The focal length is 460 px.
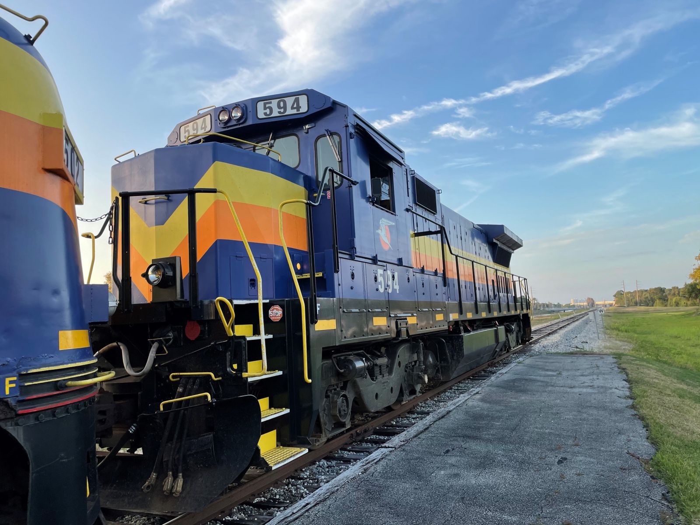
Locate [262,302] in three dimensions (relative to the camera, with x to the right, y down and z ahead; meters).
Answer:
(-0.71, 0.33, 3.79)

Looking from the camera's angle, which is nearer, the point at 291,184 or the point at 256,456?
the point at 256,456

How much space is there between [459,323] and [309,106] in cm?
566

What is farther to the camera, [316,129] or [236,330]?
[316,129]

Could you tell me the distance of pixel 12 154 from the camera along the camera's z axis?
1937 millimetres

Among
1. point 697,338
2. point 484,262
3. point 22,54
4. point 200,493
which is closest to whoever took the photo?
point 22,54

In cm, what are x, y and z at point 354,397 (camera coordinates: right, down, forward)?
(5, 148, 508)

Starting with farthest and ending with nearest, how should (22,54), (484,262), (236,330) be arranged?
(484,262), (236,330), (22,54)

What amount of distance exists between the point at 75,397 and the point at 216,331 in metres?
1.52

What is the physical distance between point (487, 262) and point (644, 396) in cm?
719

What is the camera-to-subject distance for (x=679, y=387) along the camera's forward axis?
8.21 meters

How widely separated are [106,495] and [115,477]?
0.12 m

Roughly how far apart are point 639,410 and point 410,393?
3157 mm

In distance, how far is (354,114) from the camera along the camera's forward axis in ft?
17.2

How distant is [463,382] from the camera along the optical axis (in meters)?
9.02

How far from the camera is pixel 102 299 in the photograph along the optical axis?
248cm

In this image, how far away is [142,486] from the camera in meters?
3.13

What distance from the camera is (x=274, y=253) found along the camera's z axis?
4504 mm

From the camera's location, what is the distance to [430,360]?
781 cm

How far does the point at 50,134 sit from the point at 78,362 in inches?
40.9

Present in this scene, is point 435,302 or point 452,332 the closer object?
point 435,302

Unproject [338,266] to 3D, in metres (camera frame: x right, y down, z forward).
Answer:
(-0.11, 0.04, 4.61)

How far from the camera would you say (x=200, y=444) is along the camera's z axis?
320 cm
